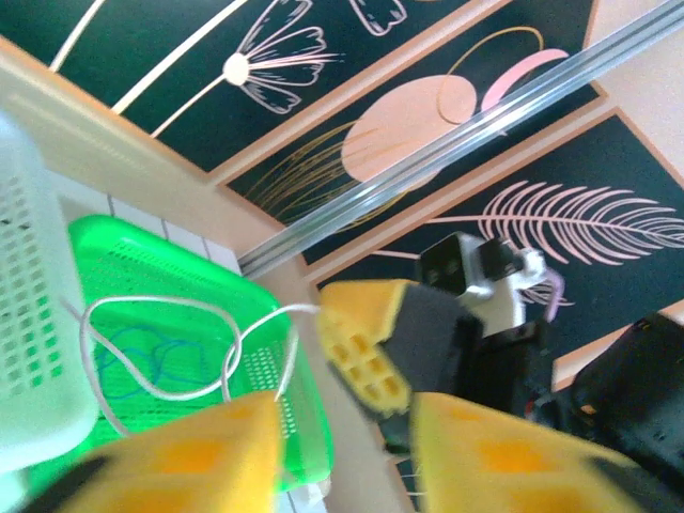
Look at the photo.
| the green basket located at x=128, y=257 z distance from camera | 422 mm |
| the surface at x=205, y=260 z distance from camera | 500 mm |
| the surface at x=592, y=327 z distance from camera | 651 mm |
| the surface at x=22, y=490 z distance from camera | 304 mm |
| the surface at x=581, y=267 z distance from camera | 675 mm |
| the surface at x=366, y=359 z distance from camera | 191 mm |
